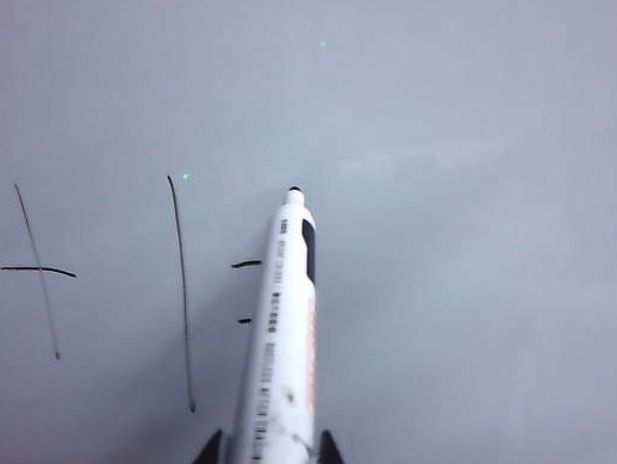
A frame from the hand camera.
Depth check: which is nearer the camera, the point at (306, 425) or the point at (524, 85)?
point at (306, 425)
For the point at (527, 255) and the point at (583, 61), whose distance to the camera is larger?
point at (527, 255)
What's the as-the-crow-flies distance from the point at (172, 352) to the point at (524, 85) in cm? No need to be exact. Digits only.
20
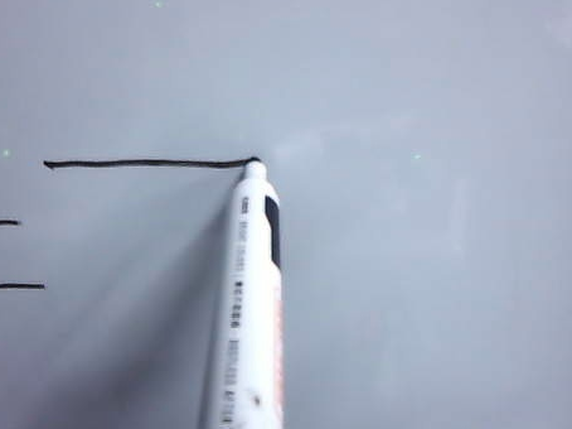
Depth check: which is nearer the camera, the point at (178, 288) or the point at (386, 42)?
point at (386, 42)
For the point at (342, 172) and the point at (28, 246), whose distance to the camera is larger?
point at (28, 246)
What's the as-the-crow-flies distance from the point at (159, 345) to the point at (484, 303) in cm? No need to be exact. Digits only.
12
